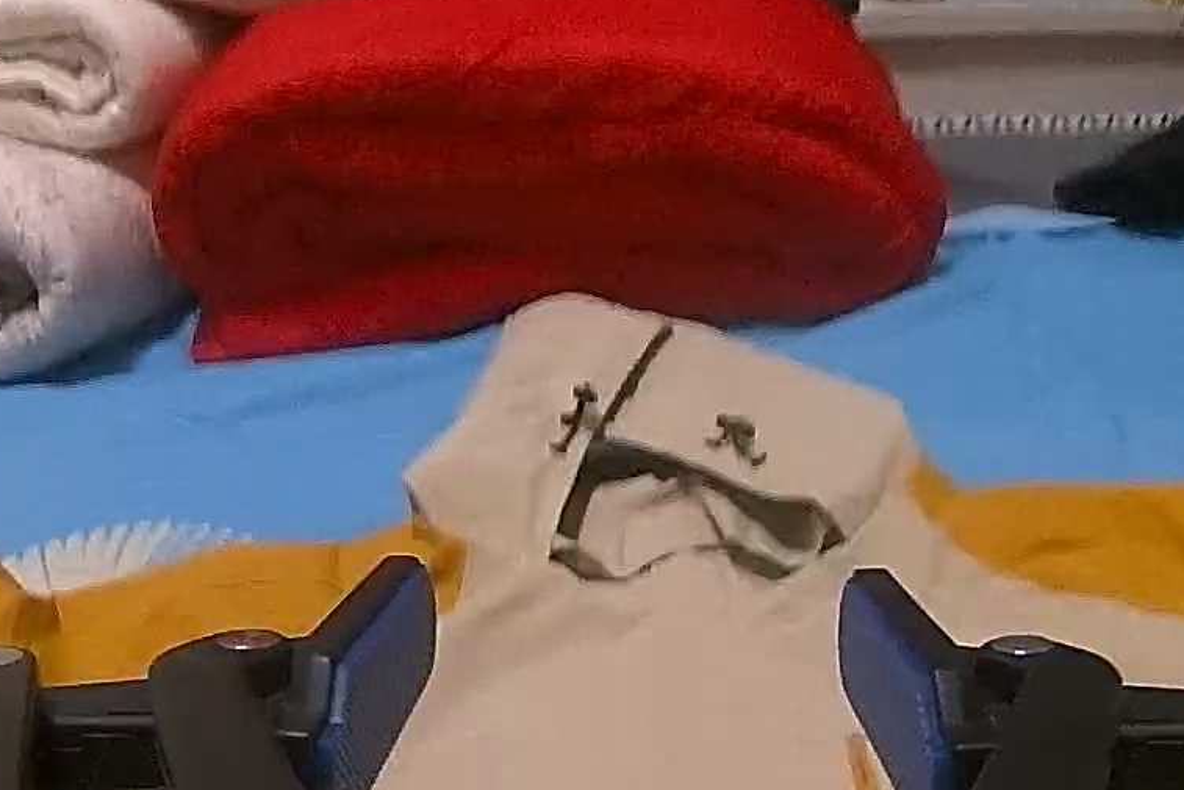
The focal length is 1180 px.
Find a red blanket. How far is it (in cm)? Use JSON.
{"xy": [673, 141], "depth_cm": 74.4}
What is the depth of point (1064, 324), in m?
0.763
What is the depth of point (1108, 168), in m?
0.946
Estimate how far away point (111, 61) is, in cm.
82.7
